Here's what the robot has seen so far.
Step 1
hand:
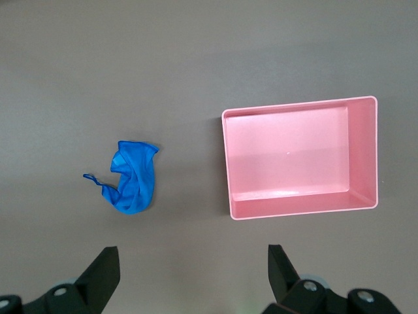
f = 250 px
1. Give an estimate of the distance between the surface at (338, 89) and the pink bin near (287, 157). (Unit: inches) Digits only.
7.9
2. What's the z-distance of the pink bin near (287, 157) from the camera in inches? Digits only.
24.9
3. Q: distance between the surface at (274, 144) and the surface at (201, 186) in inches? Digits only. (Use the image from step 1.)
8.4
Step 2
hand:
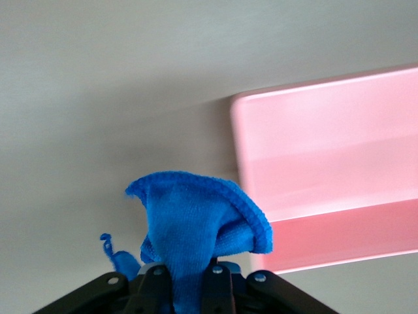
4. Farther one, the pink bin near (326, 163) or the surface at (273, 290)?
pink bin near (326, 163)
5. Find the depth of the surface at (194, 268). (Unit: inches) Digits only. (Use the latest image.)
4.7
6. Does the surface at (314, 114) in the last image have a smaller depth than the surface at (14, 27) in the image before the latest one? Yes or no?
yes
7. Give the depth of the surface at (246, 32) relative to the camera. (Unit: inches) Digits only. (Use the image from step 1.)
23.4
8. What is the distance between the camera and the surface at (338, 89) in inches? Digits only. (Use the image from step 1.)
23.9
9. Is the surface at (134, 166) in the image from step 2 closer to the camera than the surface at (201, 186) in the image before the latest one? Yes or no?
yes
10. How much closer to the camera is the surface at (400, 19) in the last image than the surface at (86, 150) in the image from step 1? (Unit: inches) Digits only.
13.0
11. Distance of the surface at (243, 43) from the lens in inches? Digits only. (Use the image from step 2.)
12.6
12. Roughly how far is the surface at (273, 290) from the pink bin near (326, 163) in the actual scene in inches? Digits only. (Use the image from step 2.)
12.9
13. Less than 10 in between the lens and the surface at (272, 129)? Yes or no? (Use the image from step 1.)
no
